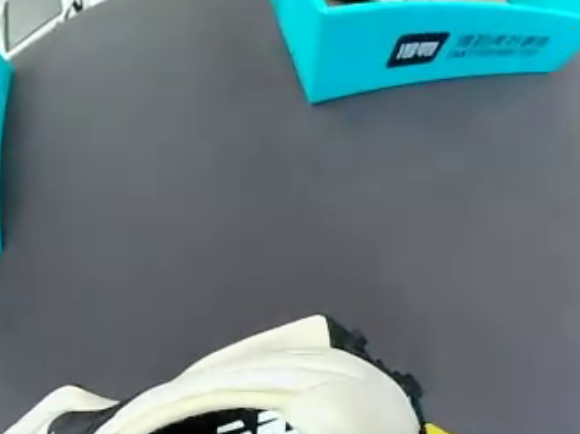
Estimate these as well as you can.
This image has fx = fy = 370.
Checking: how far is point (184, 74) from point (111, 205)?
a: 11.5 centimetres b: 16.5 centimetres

b

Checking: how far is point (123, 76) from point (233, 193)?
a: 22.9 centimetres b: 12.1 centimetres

a

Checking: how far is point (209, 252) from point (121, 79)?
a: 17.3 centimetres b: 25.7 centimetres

b

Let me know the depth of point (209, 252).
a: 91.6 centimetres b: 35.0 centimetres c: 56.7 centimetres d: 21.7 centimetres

b

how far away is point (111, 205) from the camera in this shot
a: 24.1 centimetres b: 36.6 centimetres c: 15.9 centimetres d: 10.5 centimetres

b

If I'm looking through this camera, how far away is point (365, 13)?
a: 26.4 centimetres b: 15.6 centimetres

a

